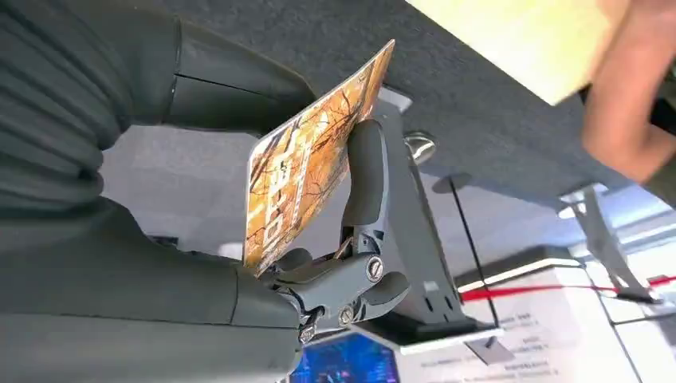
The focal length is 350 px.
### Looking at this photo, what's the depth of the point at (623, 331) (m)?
4.397 m

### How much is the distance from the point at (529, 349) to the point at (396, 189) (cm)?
429.7 cm

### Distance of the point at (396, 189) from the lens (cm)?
131.3 cm

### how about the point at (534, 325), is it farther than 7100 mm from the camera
no

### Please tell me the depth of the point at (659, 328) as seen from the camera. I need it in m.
4.165 m

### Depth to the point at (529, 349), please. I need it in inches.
172.7 in

